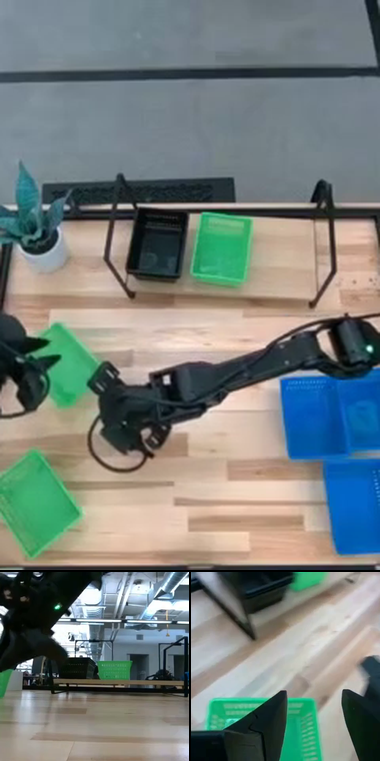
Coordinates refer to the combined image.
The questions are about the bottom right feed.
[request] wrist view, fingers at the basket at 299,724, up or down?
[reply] Looks like down.
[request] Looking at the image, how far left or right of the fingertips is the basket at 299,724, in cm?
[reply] Around 0.9cm to the left.
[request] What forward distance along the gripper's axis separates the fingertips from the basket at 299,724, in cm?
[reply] About 14.9cm.
